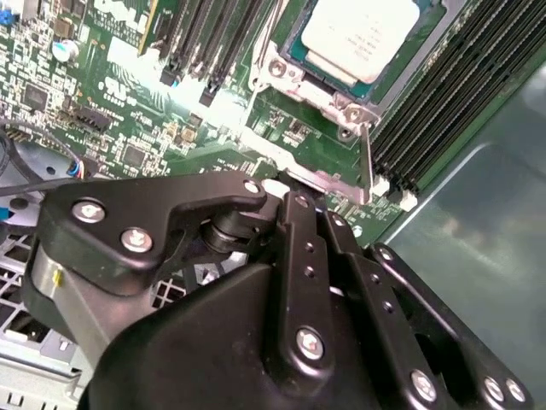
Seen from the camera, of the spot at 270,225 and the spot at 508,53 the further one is the spot at 508,53.
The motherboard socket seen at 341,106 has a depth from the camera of 0.180 meters.
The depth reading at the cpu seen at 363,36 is 0.157 meters.
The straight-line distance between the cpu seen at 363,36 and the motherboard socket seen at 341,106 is 0.035 meters.
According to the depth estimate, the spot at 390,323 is 0.081 meters from the camera.
